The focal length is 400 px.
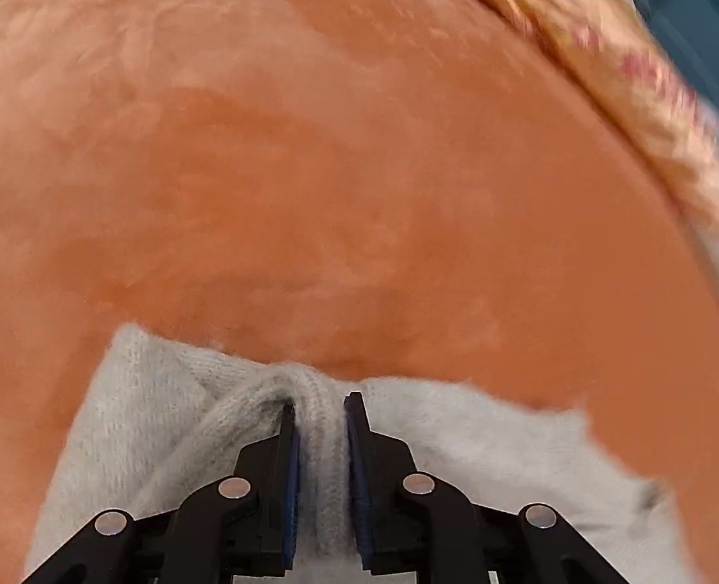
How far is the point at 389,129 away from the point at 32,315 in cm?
20.3

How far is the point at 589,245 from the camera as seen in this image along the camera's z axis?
28.9cm

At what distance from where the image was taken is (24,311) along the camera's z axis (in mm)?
97

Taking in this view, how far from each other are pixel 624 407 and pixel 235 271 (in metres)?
0.263

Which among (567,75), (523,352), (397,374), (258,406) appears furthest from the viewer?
(567,75)

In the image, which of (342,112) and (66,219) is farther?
(342,112)

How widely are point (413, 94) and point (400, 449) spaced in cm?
24.3

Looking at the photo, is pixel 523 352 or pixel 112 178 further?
pixel 523 352

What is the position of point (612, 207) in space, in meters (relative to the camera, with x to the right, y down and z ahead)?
(0.275, -0.093, 0.365)

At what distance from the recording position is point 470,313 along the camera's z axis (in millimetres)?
187

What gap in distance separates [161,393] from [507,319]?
6.49 inches

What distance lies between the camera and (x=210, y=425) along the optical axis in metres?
0.107

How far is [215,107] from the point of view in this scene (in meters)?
0.170

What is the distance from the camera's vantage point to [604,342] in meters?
0.242

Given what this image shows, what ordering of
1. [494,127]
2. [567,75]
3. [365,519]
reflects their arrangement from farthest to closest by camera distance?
[567,75] → [494,127] → [365,519]

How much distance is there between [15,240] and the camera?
4.06 inches

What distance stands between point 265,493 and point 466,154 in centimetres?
23.8

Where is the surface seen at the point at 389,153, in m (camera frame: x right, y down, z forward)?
(0.018, -0.076, 0.211)

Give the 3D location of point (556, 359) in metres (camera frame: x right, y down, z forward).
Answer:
(0.113, 0.036, 0.207)

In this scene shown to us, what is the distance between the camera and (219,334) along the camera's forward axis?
0.422 ft

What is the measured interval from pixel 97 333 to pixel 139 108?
10.8cm

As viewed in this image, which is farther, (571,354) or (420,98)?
(420,98)

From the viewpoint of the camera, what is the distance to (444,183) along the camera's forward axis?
22.2 cm
